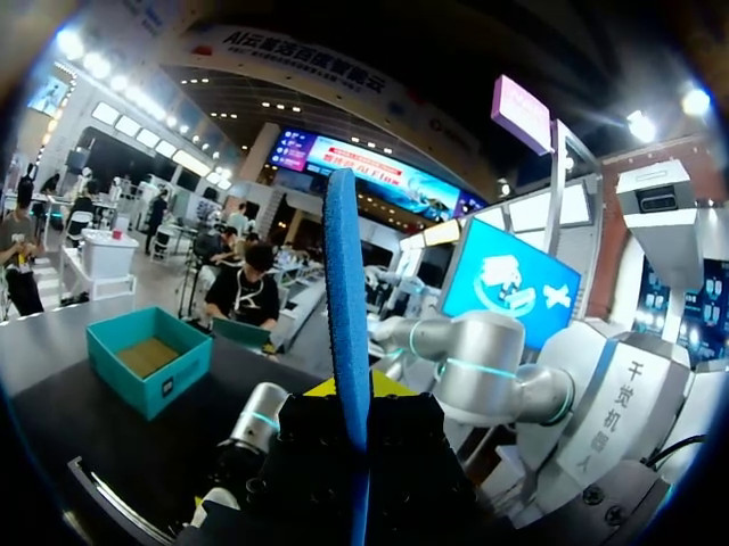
Prompt: Tell me the distance from the viewpoint to the surface at (168, 323). A rough figure will do.
Response: Approximately 68 centimeters

Prompt: I want to know how far the surface at (180, 423) is from the camera. A rough figure will do.
Response: Approximately 41 centimeters

Prompt: what depth is the surface at (490, 337) at
A rough figure will do.
Response: Approximately 30 centimeters

Prompt: Distance of the surface at (525, 412) from the lens? A rough figure will do.
Response: Approximately 30 centimeters

Prompt: Work out how far the surface at (304, 231) is from the camera's viewpoint. A rough figure will do.
Response: Approximately 645 centimeters

Prompt: What's the camera-distance offset of the surface at (548, 313) beyond the surface at (531, 412)? A rough figure will do.
Response: Approximately 104 centimeters

Prompt: If I drew a straight line from the surface at (548, 313) to the surface at (490, 337), how long would it be? A rough figure will do.
Response: Approximately 155 centimeters

